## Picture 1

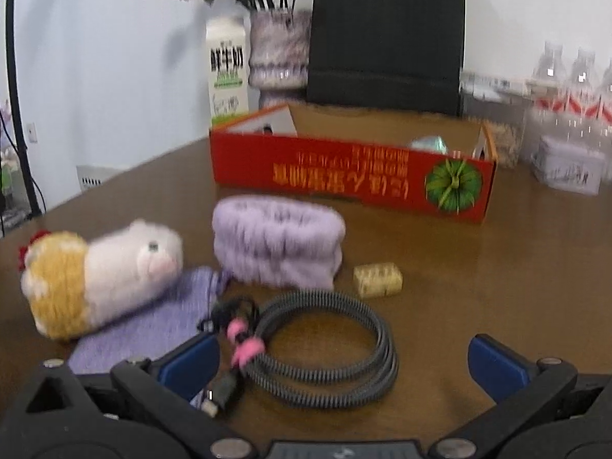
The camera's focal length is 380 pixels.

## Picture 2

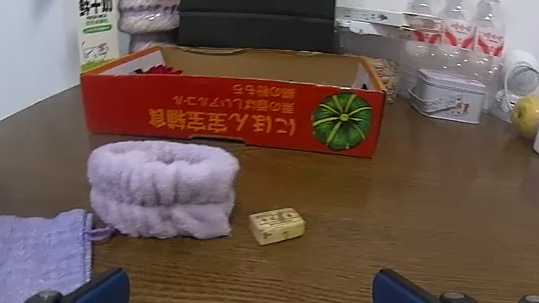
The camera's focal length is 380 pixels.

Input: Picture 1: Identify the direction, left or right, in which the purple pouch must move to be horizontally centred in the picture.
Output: right
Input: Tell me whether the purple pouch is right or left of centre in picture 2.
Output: left
